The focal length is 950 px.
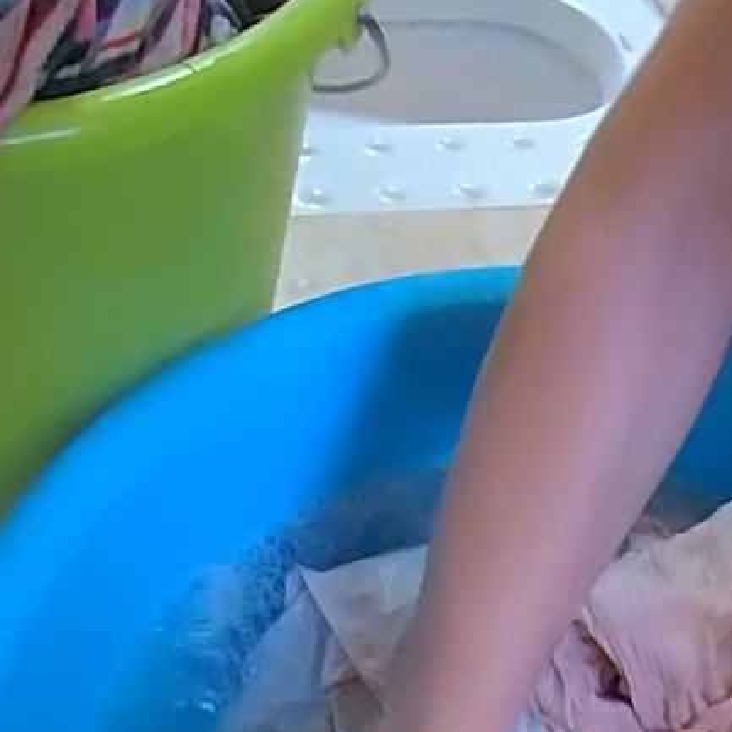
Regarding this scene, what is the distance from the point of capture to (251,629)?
1.405ft

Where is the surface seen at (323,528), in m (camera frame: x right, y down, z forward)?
(-0.021, 0.080, 0.464)

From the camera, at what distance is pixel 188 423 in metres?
0.387

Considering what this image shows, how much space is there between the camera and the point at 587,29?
3.430ft

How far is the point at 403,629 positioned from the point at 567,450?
5.48 inches

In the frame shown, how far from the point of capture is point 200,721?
1.324ft

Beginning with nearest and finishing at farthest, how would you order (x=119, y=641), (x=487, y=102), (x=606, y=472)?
1. (x=606, y=472)
2. (x=119, y=641)
3. (x=487, y=102)

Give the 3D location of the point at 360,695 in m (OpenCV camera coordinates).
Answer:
(-0.003, 0.145, 0.411)

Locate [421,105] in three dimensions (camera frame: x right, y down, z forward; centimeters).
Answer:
(5.4, -26.3, 99.5)

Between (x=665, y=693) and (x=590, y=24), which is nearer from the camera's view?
(x=665, y=693)

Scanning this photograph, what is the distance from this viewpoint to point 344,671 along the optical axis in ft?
1.326

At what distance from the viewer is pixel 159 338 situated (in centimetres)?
41.7

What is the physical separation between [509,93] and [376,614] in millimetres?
750

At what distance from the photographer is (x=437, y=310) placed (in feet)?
1.389

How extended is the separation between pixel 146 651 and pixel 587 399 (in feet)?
0.727

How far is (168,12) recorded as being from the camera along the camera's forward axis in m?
0.304

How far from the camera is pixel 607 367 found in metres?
0.298

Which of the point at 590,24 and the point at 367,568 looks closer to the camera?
the point at 367,568

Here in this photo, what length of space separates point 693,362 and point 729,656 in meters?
0.153

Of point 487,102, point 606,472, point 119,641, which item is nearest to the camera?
point 606,472

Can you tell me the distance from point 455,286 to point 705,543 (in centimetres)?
15.5

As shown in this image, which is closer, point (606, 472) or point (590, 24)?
point (606, 472)

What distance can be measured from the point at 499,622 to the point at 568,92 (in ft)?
2.801
